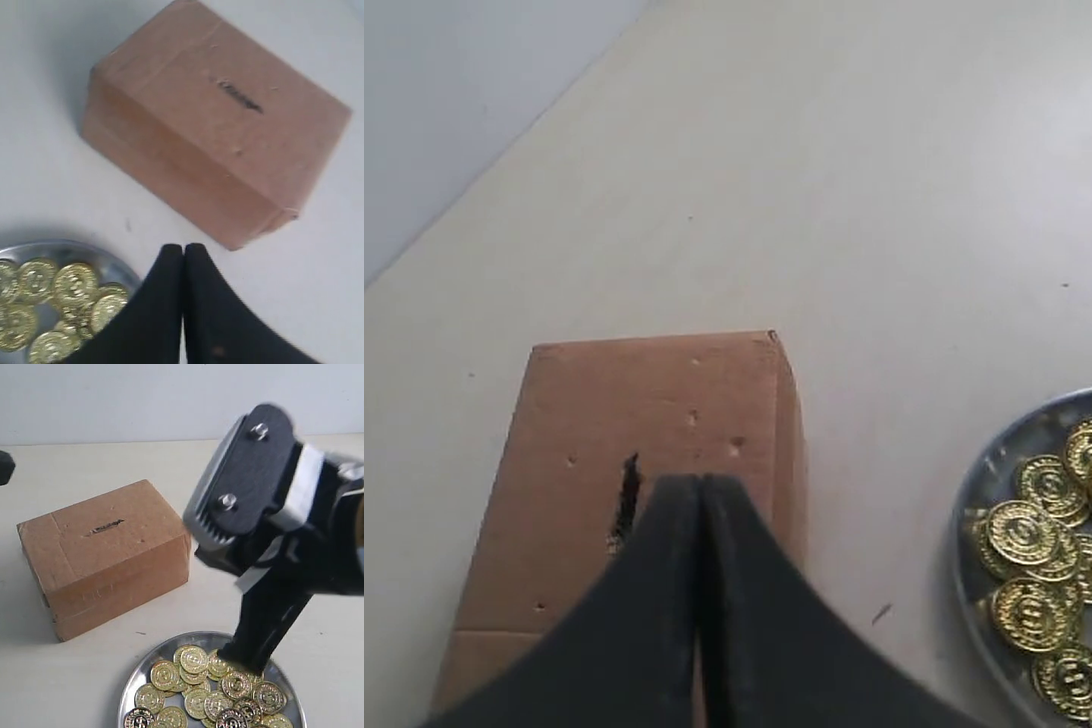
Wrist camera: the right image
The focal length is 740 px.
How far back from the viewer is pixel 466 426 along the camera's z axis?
521 millimetres

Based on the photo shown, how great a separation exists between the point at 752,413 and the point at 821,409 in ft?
0.419

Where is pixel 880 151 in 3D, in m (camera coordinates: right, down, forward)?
(0.121, -0.169, 0.592)

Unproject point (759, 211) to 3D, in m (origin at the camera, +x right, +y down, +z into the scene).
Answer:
(0.024, -0.120, 0.583)

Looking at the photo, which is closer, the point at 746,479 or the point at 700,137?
the point at 746,479

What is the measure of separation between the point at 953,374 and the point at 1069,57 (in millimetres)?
320

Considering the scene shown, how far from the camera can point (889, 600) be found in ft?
1.289

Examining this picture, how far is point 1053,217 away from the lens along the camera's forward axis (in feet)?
1.686

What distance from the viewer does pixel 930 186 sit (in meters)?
0.556

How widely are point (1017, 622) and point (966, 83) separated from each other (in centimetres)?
43.6

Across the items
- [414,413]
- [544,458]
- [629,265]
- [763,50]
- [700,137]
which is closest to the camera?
[544,458]

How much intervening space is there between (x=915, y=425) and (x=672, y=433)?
0.166m

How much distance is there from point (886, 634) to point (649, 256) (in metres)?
0.326

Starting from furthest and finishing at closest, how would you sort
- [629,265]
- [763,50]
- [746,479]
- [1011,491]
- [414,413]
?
1. [763,50]
2. [629,265]
3. [414,413]
4. [1011,491]
5. [746,479]

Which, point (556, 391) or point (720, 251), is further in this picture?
point (720, 251)

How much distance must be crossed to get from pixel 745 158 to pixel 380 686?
1.504 ft

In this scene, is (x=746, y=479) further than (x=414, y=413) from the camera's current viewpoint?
No

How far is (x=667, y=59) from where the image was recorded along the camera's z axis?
2.440 ft

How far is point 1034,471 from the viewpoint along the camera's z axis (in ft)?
1.347

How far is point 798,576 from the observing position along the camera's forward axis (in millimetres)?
87

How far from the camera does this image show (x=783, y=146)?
62.3 cm

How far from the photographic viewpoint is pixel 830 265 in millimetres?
533

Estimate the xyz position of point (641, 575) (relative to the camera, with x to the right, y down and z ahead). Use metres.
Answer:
(-0.010, 0.024, 0.086)
